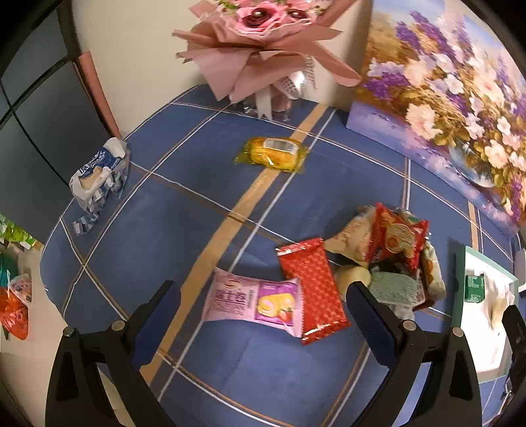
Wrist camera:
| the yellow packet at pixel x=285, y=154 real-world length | 98 mm |
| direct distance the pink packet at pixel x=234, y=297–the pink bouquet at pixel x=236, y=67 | 333 mm |
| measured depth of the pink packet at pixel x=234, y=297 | 193 mm |
